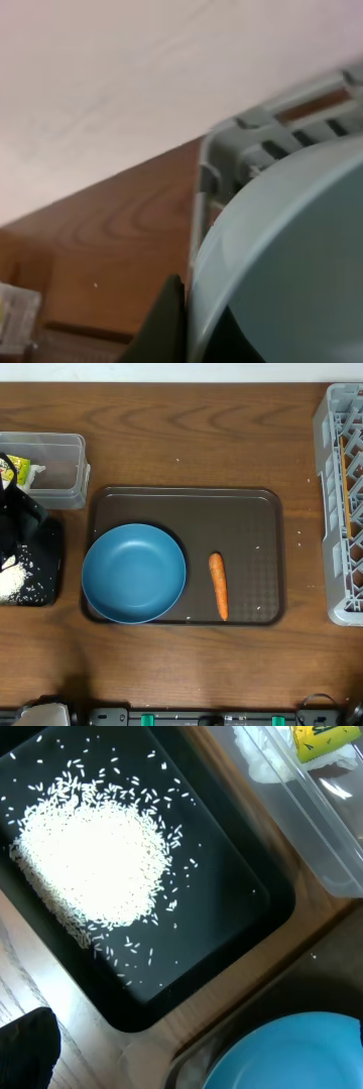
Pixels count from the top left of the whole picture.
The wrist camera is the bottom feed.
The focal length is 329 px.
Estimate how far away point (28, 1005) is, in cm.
28.2
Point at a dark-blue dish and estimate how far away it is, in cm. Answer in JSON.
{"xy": [297, 1054], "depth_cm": 31.3}
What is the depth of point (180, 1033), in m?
0.301
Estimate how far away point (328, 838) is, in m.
0.245
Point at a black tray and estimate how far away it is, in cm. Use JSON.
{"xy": [226, 944], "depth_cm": 30.6}
